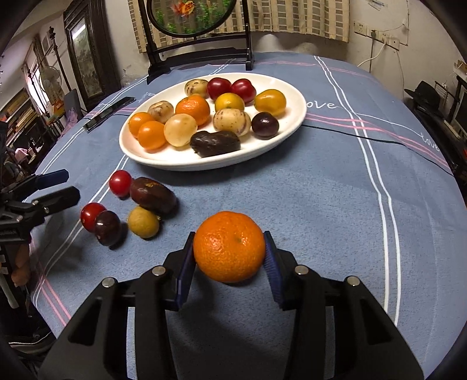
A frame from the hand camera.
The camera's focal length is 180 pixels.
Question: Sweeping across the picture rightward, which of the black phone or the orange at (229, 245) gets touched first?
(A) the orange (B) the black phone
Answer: (B)

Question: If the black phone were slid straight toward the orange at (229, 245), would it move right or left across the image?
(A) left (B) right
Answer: (B)

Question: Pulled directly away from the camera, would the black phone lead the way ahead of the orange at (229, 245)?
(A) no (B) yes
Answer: (B)

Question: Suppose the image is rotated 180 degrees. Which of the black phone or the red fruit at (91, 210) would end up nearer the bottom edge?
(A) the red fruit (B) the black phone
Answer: (B)

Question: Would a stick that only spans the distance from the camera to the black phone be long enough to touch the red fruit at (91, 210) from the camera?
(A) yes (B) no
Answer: (A)

